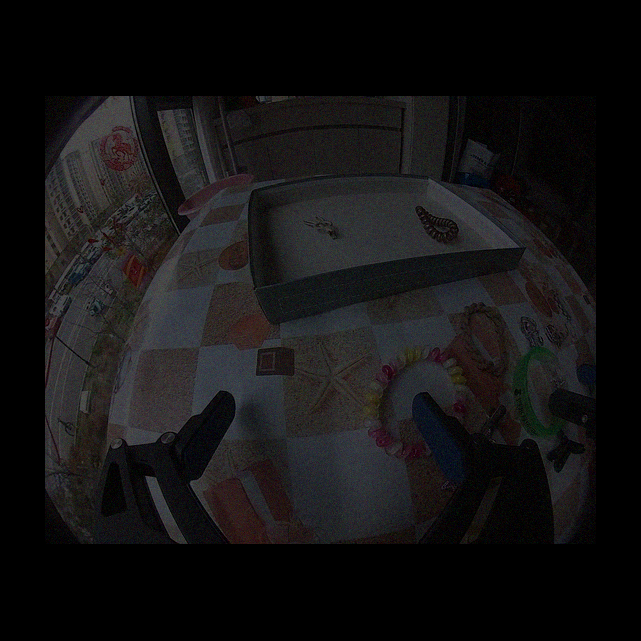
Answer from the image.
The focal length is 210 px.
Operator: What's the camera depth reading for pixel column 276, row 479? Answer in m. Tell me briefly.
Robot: Pixel column 276, row 479 sits about 0.093 meters away.
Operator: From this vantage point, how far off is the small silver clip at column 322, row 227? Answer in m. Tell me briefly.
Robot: Looks like 0.209 meters.
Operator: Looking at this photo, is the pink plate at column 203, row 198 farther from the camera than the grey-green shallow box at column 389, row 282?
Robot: Yes.
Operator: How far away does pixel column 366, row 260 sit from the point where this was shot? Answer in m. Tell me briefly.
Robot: Roughly 0.177 meters from the viewpoint.
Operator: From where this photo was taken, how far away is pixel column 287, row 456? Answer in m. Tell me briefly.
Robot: Maybe 0.100 meters.
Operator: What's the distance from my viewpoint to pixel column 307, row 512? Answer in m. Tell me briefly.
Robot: Somewhere near 0.082 meters.
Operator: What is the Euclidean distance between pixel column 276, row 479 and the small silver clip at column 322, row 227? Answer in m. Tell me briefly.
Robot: Somewhere around 0.226 meters.
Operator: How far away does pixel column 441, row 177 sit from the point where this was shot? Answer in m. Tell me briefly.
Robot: About 1.011 meters from the camera.
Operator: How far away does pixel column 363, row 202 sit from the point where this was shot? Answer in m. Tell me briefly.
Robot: Roughly 0.248 meters from the viewpoint.
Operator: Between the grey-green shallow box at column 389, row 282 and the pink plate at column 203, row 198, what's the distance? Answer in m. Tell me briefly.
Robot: Straight line: 1.177 meters.
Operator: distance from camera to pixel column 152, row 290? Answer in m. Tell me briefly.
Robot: Estimated at 0.178 meters.
